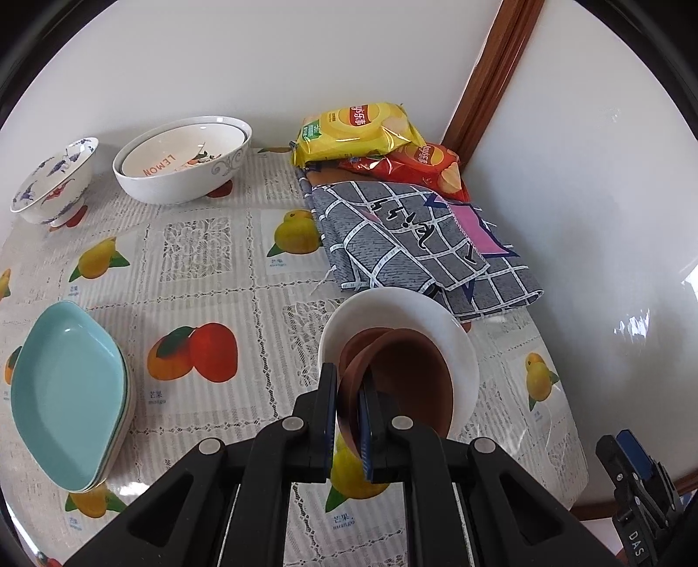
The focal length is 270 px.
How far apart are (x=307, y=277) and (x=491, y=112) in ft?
1.712

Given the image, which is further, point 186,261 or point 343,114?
point 343,114

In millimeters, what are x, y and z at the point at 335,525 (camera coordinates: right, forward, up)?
(-7, 149, -165)

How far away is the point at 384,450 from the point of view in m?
0.068

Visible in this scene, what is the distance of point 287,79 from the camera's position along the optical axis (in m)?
0.317

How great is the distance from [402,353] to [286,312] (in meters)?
0.137

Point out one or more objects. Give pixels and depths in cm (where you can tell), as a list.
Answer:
- large white bowl (183,159): 31.1 cm
- blue-patterned bowl (52,182)
- yellow chip bag (357,131): 31.3 cm
- red chip bag (428,168): 34.7 cm
- folded grey checked cloth (418,240): 29.0 cm

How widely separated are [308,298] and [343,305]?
0.074 meters

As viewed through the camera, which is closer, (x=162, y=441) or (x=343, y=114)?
(x=162, y=441)

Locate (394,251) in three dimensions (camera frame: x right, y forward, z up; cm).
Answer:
(4.2, 22.1, 4.5)

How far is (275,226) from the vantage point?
0.286 metres

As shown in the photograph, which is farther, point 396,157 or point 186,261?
point 396,157

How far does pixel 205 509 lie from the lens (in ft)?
0.136

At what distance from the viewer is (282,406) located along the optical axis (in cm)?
19.3

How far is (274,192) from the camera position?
0.327 metres

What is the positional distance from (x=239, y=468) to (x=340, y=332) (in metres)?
0.128

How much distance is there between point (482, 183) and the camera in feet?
1.591

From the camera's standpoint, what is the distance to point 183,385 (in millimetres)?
180
